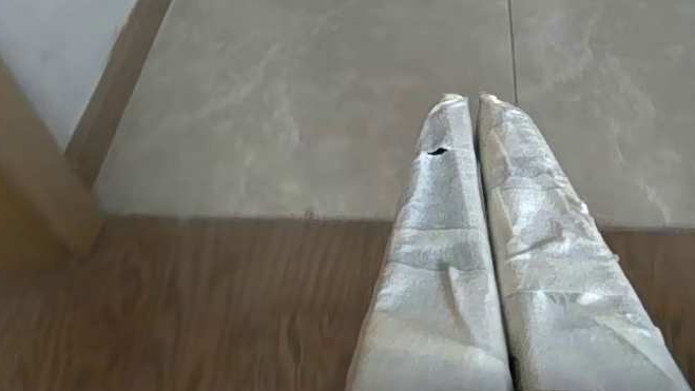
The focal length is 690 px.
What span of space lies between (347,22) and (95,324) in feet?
2.038

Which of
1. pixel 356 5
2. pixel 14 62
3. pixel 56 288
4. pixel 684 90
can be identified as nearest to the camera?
pixel 14 62

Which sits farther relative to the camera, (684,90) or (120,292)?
(684,90)

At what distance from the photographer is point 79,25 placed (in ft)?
3.243

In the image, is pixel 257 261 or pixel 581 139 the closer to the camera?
pixel 257 261

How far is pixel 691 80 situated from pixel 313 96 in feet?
1.940

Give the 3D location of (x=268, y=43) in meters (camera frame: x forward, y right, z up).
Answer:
(1.159, -0.131, 0.256)

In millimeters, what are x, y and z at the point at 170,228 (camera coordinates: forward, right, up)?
(949, -234, -43)

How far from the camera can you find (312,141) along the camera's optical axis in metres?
1.015

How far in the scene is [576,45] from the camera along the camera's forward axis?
108.7 centimetres

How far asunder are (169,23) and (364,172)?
1.609 feet

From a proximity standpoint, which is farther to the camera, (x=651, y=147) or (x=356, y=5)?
(x=356, y=5)

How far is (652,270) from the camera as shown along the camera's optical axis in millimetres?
835

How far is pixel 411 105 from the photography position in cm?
103.8

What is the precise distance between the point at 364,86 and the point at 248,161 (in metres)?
0.219

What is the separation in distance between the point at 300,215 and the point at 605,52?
563mm

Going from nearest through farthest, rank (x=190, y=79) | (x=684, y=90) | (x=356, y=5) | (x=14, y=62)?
(x=14, y=62) < (x=684, y=90) < (x=190, y=79) < (x=356, y=5)

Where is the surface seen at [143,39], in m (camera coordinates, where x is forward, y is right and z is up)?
(1.156, -0.334, 0.259)

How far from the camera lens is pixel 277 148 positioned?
39.99 inches

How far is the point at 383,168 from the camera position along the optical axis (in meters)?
0.974

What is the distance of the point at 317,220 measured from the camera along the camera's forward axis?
0.931 m

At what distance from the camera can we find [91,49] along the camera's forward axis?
3.357ft

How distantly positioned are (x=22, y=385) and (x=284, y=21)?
2.230 ft
